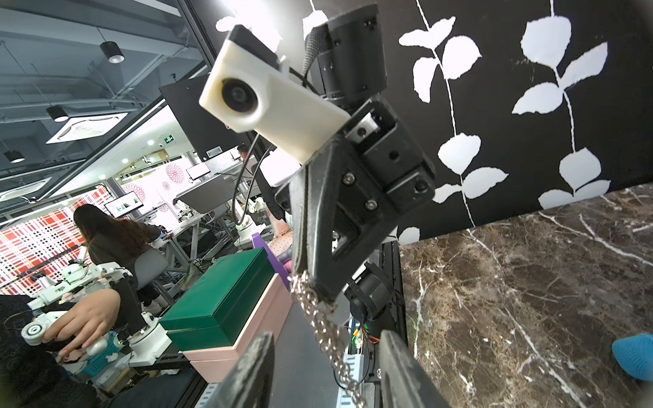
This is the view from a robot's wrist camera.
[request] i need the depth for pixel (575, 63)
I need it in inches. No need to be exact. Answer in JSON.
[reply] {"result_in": 19}
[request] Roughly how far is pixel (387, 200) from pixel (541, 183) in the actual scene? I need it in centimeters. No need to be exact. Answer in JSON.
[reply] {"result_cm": 69}
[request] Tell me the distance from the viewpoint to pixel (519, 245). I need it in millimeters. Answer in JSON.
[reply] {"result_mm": 517}
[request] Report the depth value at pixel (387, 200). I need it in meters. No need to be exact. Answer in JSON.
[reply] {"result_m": 0.13}
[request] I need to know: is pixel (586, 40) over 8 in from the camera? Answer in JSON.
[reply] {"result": true}
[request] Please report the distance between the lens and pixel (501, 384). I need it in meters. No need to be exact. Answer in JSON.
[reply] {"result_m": 0.33}
